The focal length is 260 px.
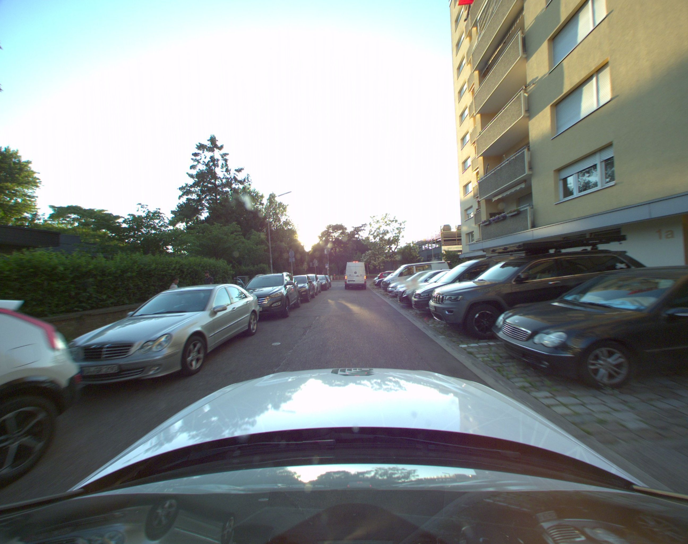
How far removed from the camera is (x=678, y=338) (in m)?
3.20

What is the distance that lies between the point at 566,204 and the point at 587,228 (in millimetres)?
2052

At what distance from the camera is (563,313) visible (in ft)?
12.3

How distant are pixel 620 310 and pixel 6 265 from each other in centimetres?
1201

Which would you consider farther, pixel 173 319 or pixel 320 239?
pixel 320 239

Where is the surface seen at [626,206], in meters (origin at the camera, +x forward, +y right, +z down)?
(7.50, 8.10, -1.84)

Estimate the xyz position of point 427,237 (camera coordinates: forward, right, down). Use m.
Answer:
(59.18, 18.10, -7.43)

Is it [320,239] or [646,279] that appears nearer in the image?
[646,279]

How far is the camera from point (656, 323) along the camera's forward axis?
321cm

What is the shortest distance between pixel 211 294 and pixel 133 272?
6.37m

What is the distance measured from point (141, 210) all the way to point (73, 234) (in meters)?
35.9

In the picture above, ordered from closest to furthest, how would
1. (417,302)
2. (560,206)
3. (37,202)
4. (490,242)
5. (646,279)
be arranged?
(646,279) → (417,302) → (560,206) → (490,242) → (37,202)

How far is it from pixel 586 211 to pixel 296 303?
12.1 m

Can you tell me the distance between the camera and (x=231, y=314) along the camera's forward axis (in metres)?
5.62

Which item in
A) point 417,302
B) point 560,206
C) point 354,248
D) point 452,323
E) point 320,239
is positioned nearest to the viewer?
point 452,323

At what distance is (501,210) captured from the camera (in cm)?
1643

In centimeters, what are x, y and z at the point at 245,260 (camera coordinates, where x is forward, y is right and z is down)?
(2947, -1184, -111)

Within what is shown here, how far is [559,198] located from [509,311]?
943 centimetres

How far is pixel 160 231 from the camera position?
1557 centimetres

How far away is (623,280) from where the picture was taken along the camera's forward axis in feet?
15.0

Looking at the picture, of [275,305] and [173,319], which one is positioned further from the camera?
[275,305]

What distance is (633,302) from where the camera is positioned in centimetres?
352

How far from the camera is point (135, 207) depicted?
46.5ft
